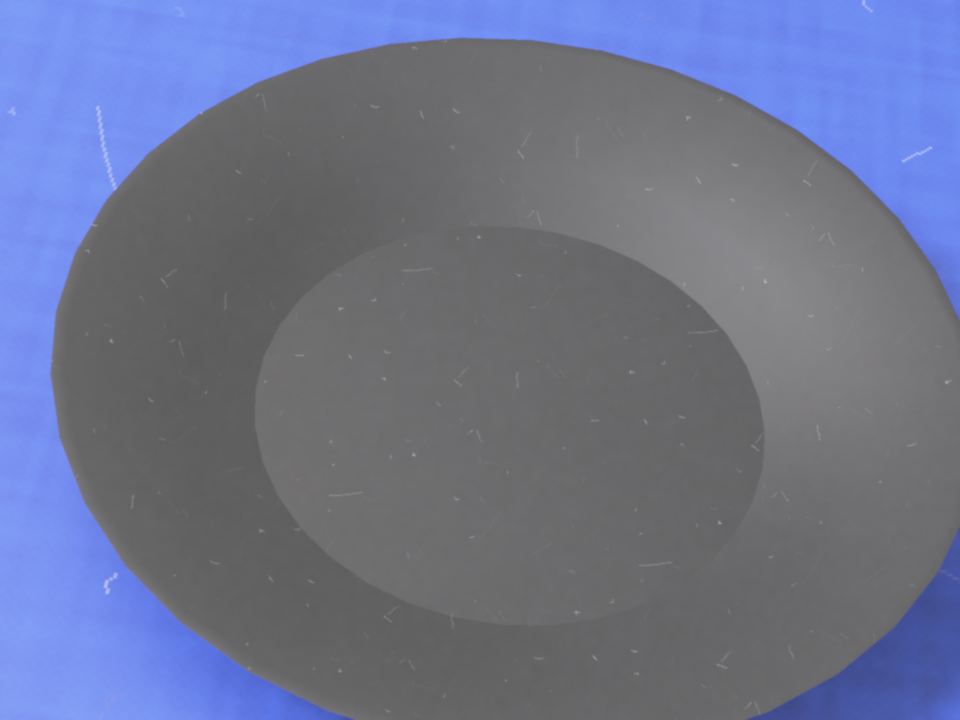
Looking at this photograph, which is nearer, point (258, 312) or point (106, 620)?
point (106, 620)

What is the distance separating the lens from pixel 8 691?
1.518 ft

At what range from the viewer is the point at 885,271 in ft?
1.733

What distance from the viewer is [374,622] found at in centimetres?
47.1

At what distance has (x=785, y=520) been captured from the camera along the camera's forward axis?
19.58 inches

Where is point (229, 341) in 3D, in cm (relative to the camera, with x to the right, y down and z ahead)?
(-5.5, -0.4, 51.7)

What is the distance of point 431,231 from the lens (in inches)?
21.56

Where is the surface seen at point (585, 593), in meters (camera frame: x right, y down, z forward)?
(0.022, 0.048, 0.485)

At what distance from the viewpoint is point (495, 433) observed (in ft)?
1.674

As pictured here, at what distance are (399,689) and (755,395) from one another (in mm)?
121

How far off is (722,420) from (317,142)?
0.376 feet

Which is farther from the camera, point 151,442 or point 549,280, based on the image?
point 549,280

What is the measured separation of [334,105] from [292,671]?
159 millimetres

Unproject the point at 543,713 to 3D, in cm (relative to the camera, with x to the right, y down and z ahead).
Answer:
(1.2, 6.7, 44.7)

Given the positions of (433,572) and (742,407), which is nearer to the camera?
(433,572)

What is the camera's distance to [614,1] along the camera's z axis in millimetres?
612

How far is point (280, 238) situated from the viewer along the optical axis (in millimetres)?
535

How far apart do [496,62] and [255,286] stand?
8.3cm

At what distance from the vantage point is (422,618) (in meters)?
0.476

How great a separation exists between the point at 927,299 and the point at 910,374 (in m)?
0.019

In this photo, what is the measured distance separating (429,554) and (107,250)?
97 millimetres
